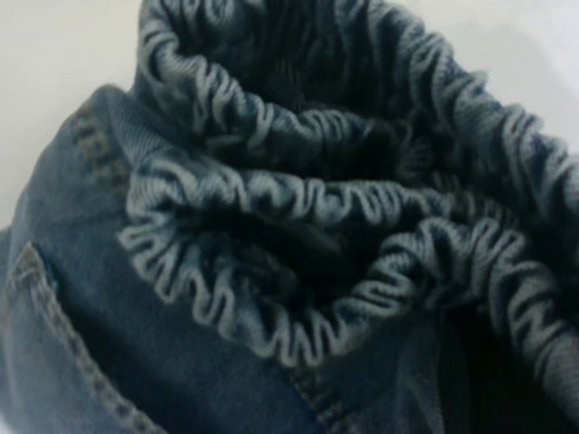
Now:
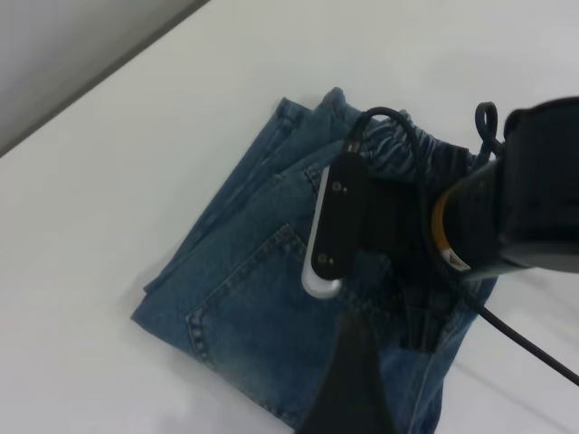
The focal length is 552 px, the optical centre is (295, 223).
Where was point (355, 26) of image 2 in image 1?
out of view
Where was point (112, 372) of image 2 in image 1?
out of view
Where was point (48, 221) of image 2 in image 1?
out of view
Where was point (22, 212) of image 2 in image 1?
out of view
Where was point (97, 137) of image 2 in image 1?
out of view
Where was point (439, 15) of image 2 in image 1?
out of view
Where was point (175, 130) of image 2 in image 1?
out of view
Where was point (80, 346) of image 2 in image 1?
out of view
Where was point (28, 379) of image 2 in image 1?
out of view
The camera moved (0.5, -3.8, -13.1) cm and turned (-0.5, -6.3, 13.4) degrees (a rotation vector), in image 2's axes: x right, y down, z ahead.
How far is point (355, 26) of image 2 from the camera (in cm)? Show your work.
In image 1: out of view, so can't triangulate
Depth: about 54.5 cm
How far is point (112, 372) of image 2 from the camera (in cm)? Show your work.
In image 1: out of view, so can't triangulate
Depth: about 39.5 cm
